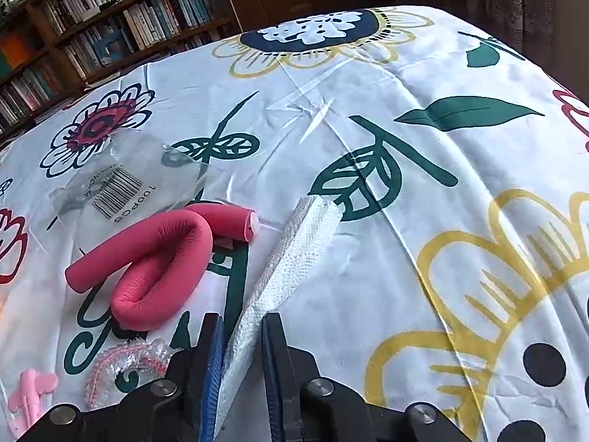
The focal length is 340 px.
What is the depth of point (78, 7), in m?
1.106
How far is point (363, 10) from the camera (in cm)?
32.0
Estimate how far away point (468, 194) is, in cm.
13.4
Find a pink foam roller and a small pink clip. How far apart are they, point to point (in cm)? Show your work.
Pink foam roller: at (156, 266), depth ≈ 15.2 cm
Small pink clip: at (31, 392), depth ≈ 13.6 cm
Offset in the image plane ≈ 9.8 cm
Depth offset = 15.2 - 13.6 = 1.6 cm
Distance = √(offset in the image plane² + depth offset²) = √(9.8² + 1.6²) = 9.9 cm
